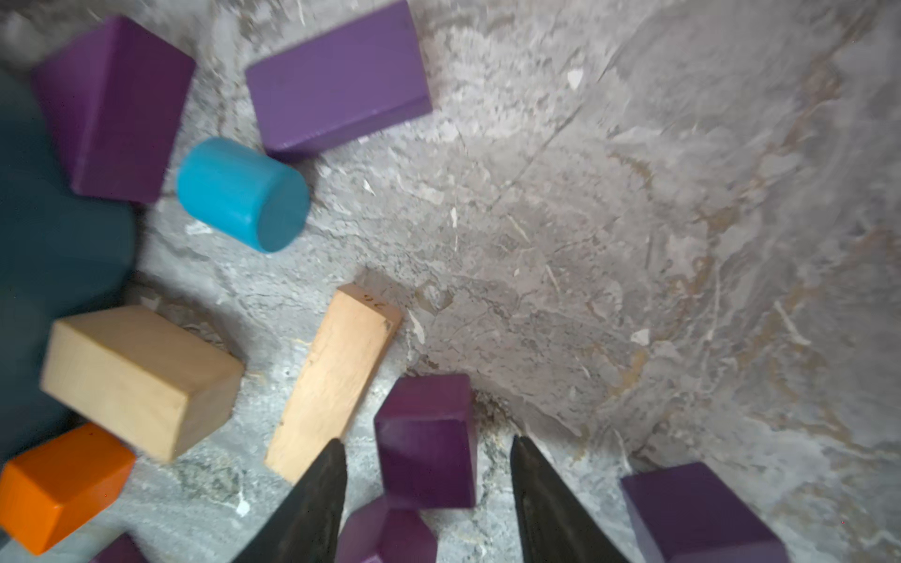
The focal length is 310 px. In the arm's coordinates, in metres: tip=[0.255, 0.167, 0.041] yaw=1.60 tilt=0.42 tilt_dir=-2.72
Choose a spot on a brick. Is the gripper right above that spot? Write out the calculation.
Brick: at (423, 417)
Going straight down, the gripper lands at: (435, 453)
Offset right in the picture ≈ -0.004 m
Offset up in the picture ≈ 0.010 m
Picture right, in the arm's axes = (cos(yaw), sin(yaw)) = (cos(1.60), sin(1.60)) = (-0.029, 1.000)
Picture up, in the arm's axes = (-sin(yaw), cos(yaw)) = (-1.000, -0.029)
Move = offset right × picture right + offset up × picture up = -0.004 × (-0.029, 1.000) + 0.010 × (-1.000, -0.029) = (-0.010, -0.004) m
Target = tip + move = (0.255, 0.167) + (-0.010, -0.004) = (0.245, 0.163) m
Length of the move = √((-0.010)² + (-0.004)²) = 0.011 m
Lined up (within 0.02 m)? 0.011 < 0.02, so yes
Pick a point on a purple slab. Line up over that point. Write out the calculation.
Purple slab: at (342, 87)
Going straight down, the gripper lands at: (435, 453)
Offset right in the picture ≈ -0.033 m
Offset up in the picture ≈ 0.108 m
Picture right, in the arm's axes = (cos(yaw), sin(yaw)) = (cos(1.60), sin(1.60)) = (-0.029, 1.000)
Picture up, in the arm's axes = (-sin(yaw), cos(yaw)) = (-1.000, -0.029)
Move = offset right × picture right + offset up × picture up = -0.033 × (-0.029, 1.000) + 0.108 × (-1.000, -0.029) = (-0.107, -0.036) m
Target = tip + move = (0.255, 0.167) + (-0.107, -0.036) = (0.148, 0.131) m
Length of the move = √((-0.107)² + (-0.036)²) = 0.113 m
Lined up to begin with (within 0.02 m)? 0.113 ≥ 0.02, so no
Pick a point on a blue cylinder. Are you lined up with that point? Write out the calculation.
Blue cylinder: at (242, 192)
Going straight down, the gripper lands at: (435, 453)
Offset right in the picture ≈ -0.062 m
Offset up in the picture ≈ 0.074 m
Picture right, in the arm's axes = (cos(yaw), sin(yaw)) = (cos(1.60), sin(1.60)) = (-0.029, 1.000)
Picture up, in the arm's axes = (-sin(yaw), cos(yaw)) = (-1.000, -0.029)
Move = offset right × picture right + offset up × picture up = -0.062 × (-0.029, 1.000) + 0.074 × (-1.000, -0.029) = (-0.072, -0.064) m
Target = tip + move = (0.255, 0.167) + (-0.072, -0.064) = (0.183, 0.103) m
Length of the move = √((-0.072)² + (-0.064)²) = 0.096 m
Lined up (within 0.02 m)? 0.096 ≥ 0.02, so no
